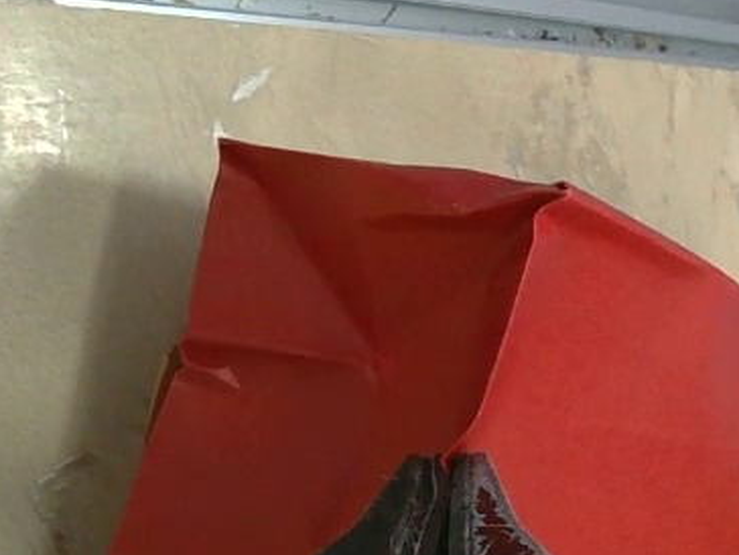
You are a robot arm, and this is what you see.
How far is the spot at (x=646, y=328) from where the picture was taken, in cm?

About 18.9 cm.

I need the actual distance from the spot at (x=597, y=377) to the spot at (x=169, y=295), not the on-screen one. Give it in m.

About 0.109 m.

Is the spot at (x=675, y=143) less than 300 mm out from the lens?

No.

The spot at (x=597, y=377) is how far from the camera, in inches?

About 7.0 in.

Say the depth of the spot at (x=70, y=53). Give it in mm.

About 209 mm.

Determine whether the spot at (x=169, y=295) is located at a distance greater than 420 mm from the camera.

No.

